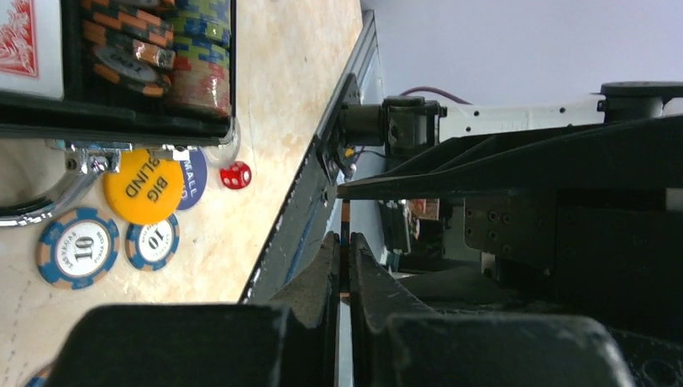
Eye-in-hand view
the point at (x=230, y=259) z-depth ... 305 mm
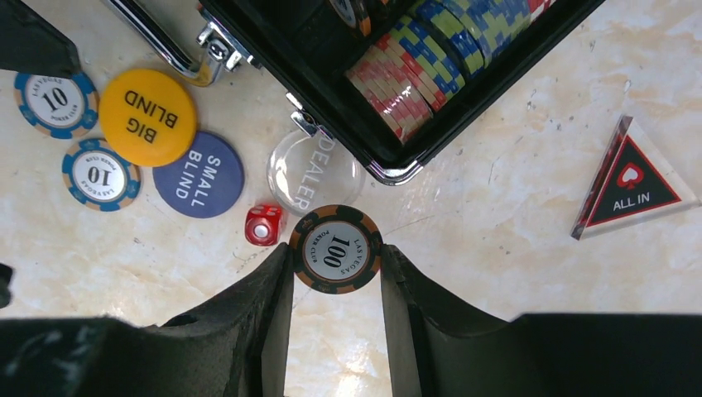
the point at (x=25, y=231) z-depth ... 201 mm
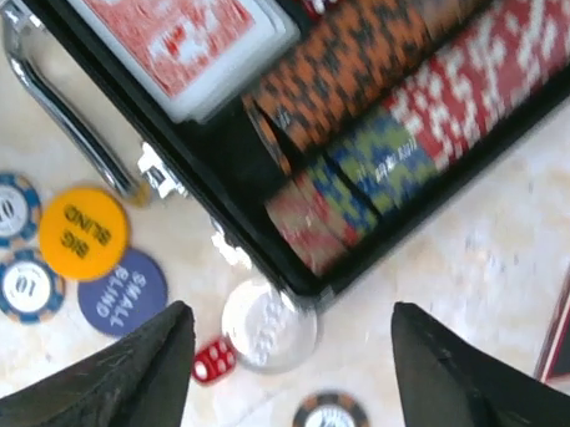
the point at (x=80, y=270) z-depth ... 282 mm
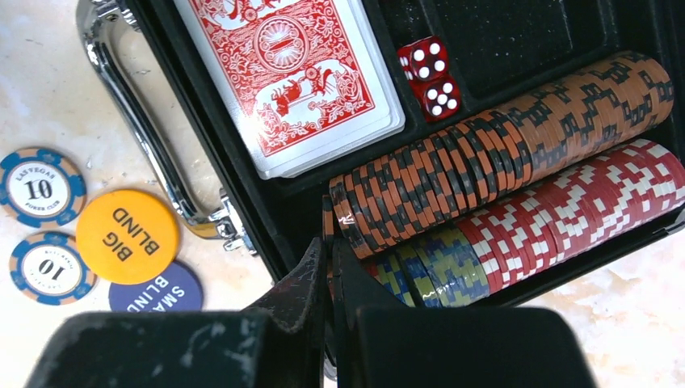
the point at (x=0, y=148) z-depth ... 166 mm
